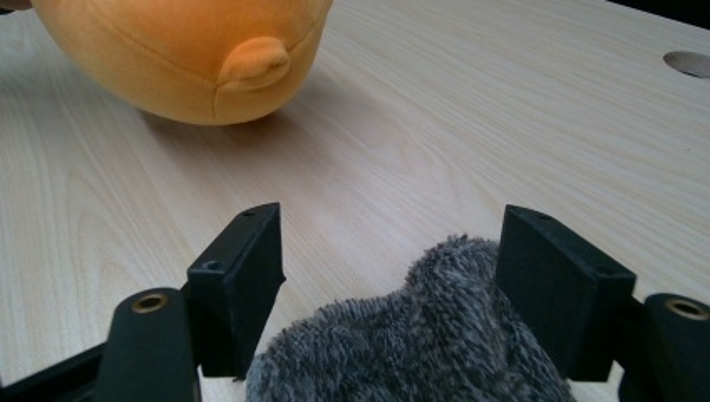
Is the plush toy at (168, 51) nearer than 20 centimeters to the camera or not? Yes
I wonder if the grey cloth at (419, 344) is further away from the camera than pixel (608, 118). No
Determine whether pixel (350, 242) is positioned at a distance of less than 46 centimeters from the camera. Yes
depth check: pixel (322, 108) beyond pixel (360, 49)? No
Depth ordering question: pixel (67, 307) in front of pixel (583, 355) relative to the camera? No
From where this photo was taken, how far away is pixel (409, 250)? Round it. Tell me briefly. Roughly 18 centimeters.
